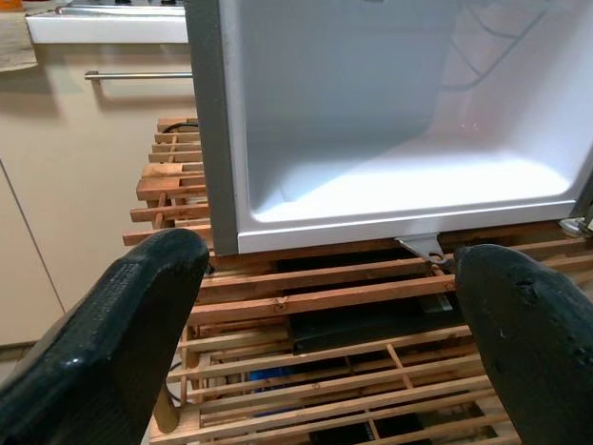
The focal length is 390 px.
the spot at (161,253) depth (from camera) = 7.9 cm
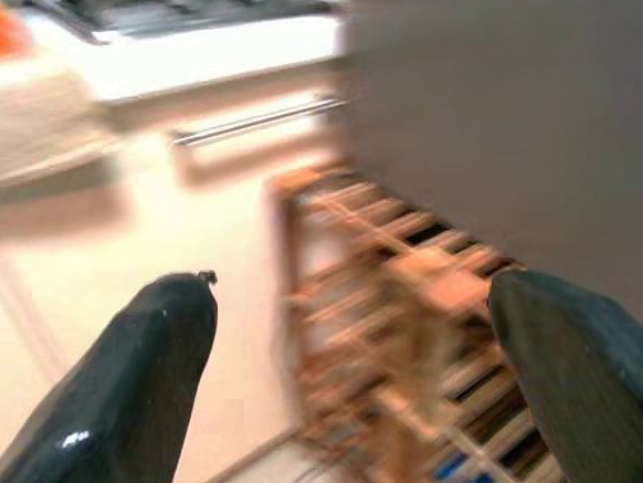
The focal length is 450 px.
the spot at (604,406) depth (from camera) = 6.7 cm
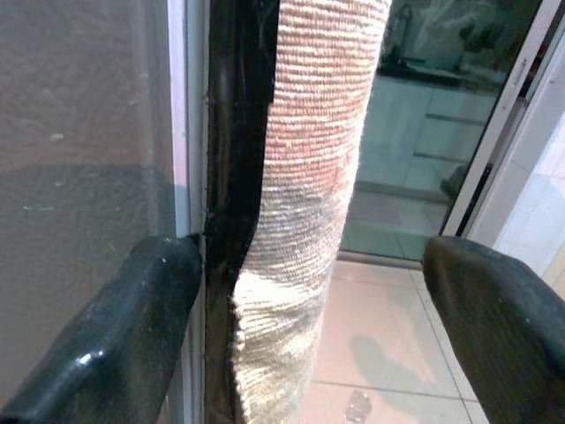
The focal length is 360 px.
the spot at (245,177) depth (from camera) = 7.9 cm
